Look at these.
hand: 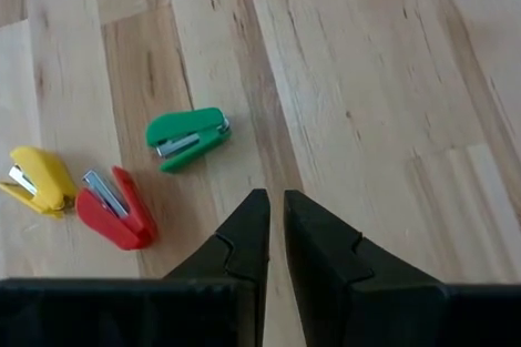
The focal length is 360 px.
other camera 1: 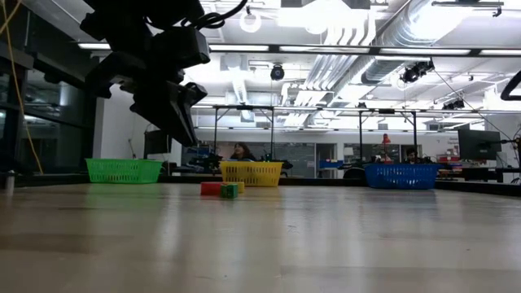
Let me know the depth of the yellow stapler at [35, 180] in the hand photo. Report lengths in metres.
0.175
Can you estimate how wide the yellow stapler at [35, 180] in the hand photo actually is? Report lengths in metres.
0.037
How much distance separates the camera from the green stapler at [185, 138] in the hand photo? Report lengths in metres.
0.172
